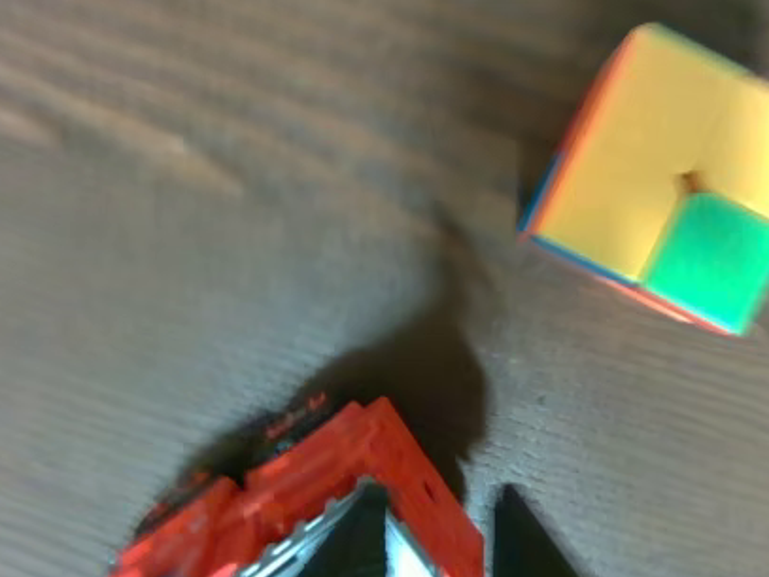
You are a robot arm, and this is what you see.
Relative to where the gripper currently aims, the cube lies 5.7 cm to the right and 4.3 cm up.
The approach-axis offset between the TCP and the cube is 5.6 cm.
